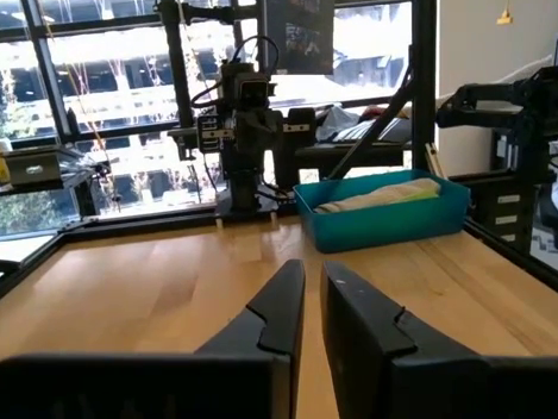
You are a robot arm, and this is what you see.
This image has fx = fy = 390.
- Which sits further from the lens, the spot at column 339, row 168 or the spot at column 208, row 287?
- the spot at column 339, row 168
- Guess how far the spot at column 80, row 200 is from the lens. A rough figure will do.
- 227 centimeters
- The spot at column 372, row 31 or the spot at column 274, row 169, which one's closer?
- the spot at column 274, row 169
